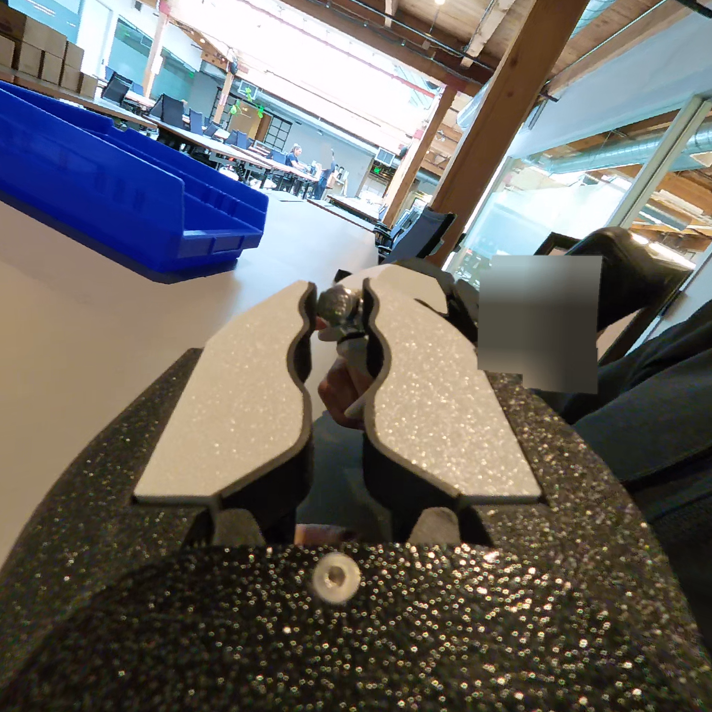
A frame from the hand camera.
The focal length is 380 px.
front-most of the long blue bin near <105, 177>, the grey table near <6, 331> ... The grey table.
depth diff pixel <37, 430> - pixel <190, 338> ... -13.2 centimetres.
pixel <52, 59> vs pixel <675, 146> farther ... Pixel <675, 146>.
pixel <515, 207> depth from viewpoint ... 472.6 centimetres.
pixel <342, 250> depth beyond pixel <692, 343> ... 89.3 centimetres.
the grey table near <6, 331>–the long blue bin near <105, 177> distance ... 21.5 centimetres.
